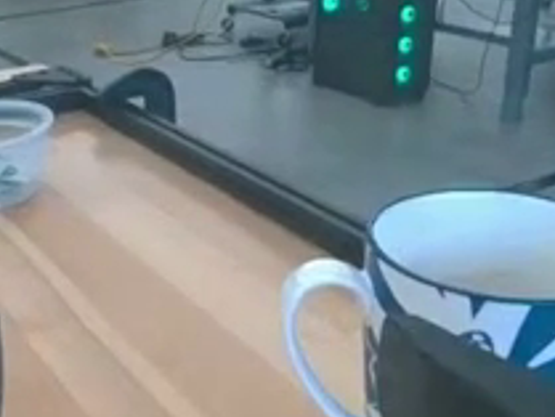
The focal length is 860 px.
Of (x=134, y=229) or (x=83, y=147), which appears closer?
(x=134, y=229)

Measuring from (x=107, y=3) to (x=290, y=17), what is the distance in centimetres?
98.8

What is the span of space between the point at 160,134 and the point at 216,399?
351 mm

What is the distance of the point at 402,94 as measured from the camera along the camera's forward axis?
3863 mm

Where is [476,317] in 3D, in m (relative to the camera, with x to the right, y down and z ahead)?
(0.058, 0.033, 0.276)

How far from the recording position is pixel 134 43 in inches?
157.00

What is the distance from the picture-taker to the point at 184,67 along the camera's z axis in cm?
409.9

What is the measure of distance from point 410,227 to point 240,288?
0.182 meters

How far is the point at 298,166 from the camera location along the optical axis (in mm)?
3123

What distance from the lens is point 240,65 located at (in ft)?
13.679

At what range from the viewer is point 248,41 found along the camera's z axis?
4.386 metres

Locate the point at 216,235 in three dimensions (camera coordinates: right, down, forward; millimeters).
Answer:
(-41, 17, 563)

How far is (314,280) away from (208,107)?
3.473 meters

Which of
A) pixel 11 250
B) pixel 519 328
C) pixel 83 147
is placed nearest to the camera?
pixel 519 328

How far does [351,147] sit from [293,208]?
274.8cm

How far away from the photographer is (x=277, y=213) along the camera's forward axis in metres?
0.588

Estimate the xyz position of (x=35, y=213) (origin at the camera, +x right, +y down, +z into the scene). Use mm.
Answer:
(-169, 3, 586)

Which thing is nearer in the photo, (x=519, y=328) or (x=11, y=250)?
(x=519, y=328)

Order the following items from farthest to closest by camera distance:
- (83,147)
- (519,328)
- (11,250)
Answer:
(83,147) > (11,250) > (519,328)

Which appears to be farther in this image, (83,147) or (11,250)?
(83,147)

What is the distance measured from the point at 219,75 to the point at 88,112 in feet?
10.812

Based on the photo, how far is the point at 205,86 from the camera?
157.57 inches

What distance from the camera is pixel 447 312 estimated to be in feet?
0.919
